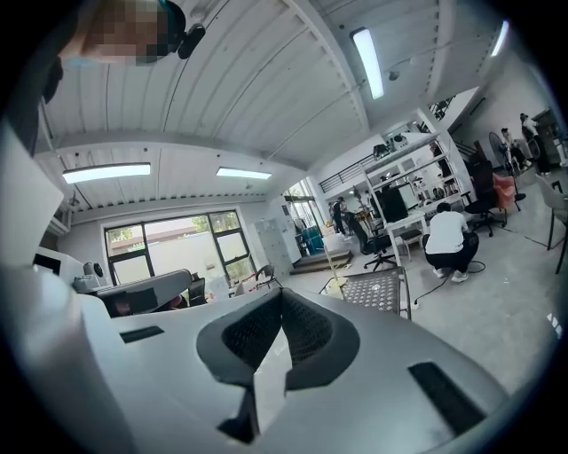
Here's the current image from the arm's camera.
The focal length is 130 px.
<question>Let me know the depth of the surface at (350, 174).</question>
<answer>The depth is 6.44 meters.</answer>
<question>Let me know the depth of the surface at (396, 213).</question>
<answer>The depth is 1.60 meters.</answer>
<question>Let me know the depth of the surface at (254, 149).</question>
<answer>The depth is 2.20 meters.</answer>
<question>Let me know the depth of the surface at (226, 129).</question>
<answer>The depth is 1.54 meters.</answer>
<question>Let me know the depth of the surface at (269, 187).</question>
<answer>The depth is 4.10 meters.</answer>
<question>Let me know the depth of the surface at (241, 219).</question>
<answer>The depth is 3.84 meters.</answer>
